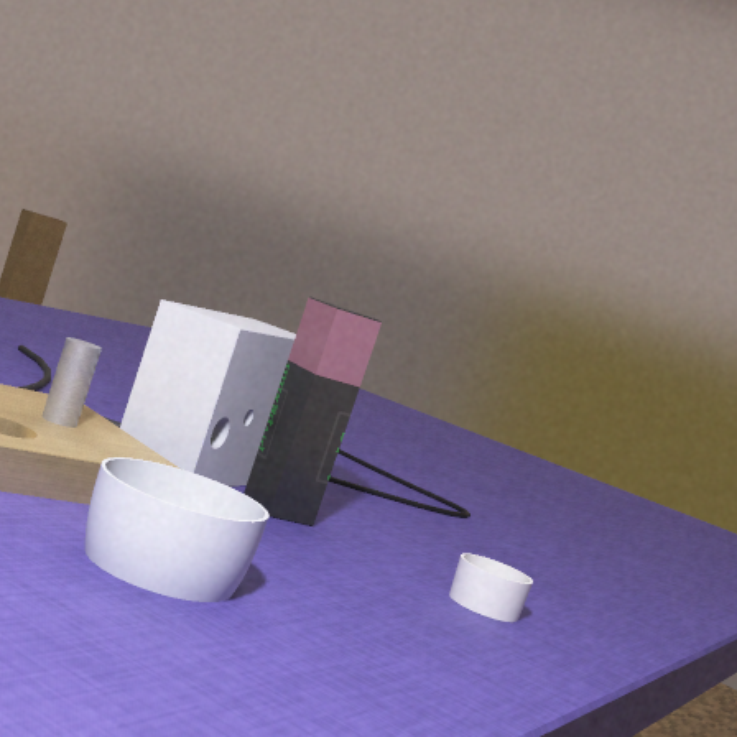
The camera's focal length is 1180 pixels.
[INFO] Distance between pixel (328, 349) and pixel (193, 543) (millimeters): 191
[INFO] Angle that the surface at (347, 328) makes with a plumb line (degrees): 0
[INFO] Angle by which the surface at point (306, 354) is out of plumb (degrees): 0
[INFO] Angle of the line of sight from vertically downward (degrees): 86
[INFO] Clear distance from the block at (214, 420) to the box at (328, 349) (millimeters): 11
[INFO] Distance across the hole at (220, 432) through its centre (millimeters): 17
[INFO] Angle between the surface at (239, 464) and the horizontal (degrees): 90
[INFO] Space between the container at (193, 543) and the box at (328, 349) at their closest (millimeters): 118
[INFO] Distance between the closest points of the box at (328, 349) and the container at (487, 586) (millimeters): 77
